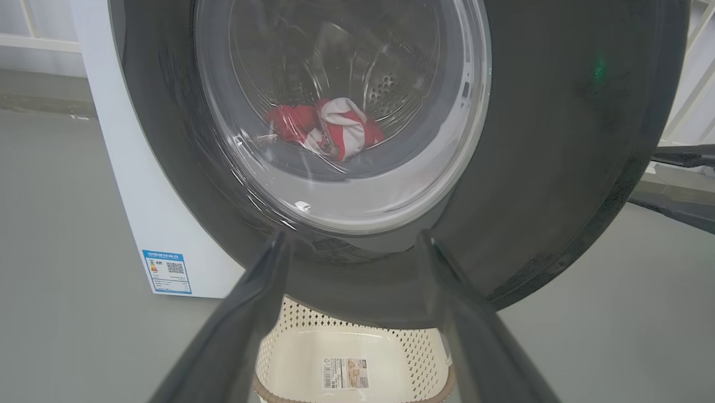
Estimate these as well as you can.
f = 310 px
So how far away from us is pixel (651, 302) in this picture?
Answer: 0.827 m, roughly.
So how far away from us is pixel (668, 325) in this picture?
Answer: 0.765 m, roughly.
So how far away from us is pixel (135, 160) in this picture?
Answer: 0.421 m, roughly.
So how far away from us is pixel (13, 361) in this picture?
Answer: 0.452 m, roughly.
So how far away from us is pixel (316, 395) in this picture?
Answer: 0.496 m, roughly.
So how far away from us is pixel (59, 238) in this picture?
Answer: 0.675 m, roughly.
